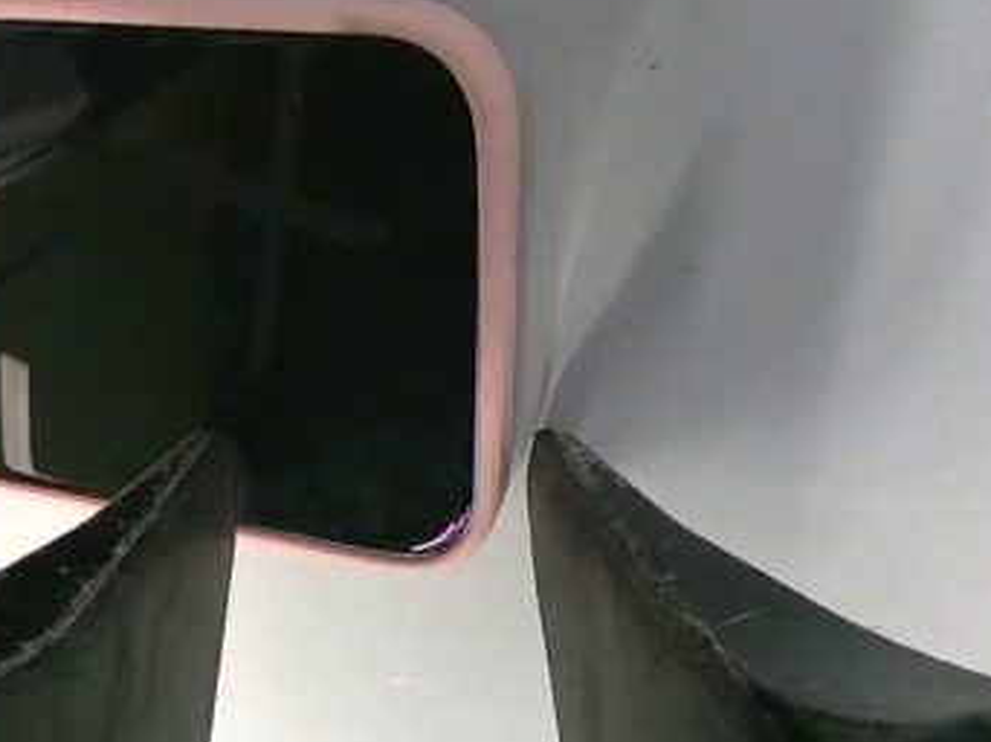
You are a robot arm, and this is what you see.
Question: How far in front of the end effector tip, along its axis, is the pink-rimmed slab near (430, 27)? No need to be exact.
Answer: 1in forward.

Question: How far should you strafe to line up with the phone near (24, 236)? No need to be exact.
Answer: 2in left.

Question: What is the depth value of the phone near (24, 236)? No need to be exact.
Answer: Depth: 6in.

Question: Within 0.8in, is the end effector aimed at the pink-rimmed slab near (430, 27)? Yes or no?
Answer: No.

